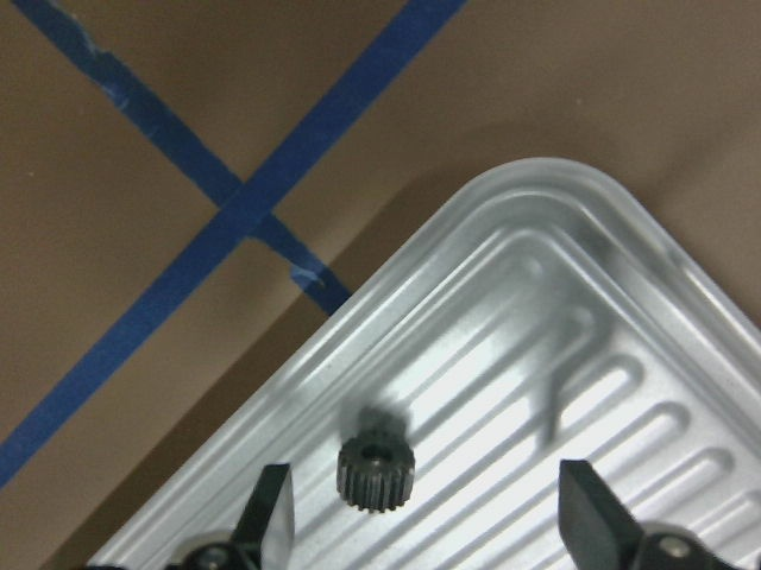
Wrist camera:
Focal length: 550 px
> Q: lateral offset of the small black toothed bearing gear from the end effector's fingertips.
left 1.4 centimetres
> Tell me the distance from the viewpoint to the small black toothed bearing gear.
15.5 centimetres
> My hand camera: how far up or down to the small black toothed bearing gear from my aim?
up 0.9 centimetres
